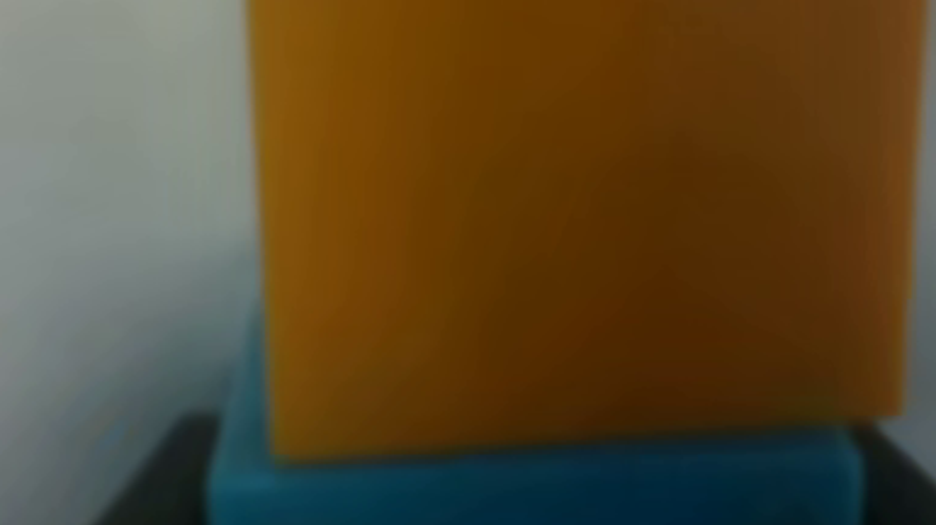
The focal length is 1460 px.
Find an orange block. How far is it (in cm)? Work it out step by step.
Location: (587, 6)
Edges: (256, 110), (919, 80)
Size in the image = sqrt((919 - 256)^2 + (110 - 80)^2) = 664 px
Physical size ≈ 4.0 cm
Distance from the camera = focal length * physical size / size in the image = 1460 * 4.0 / 664 = 8.8 cm
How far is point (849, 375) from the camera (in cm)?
9.5
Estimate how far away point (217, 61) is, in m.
0.121
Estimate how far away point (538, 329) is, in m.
0.092
